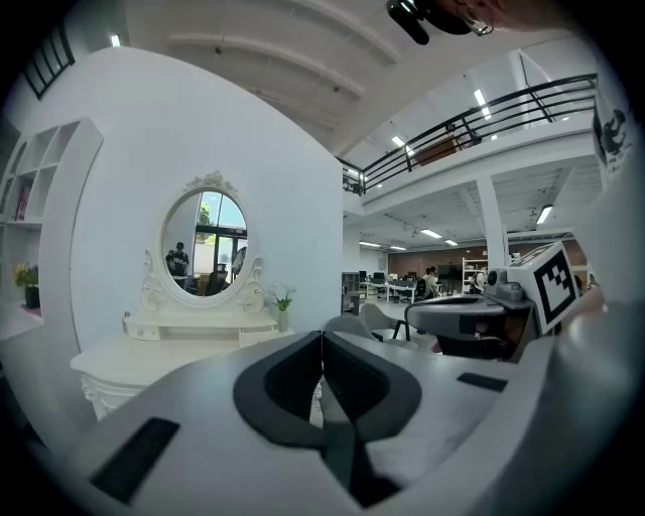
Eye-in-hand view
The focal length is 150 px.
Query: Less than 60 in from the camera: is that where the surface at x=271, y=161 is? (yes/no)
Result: Yes.
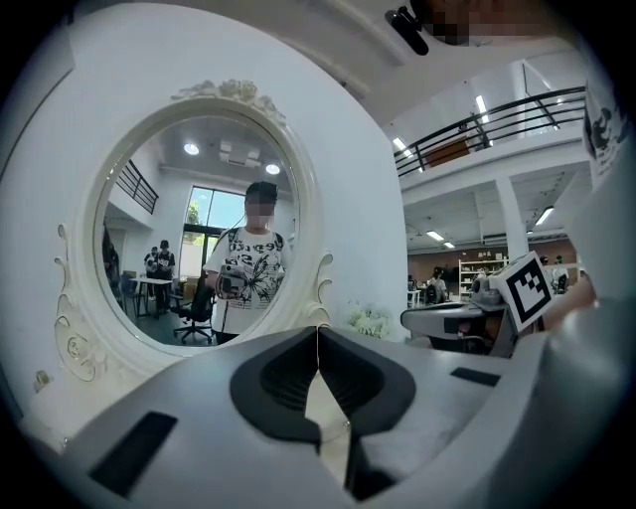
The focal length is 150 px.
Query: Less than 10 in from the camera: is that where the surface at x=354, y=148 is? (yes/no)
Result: No.
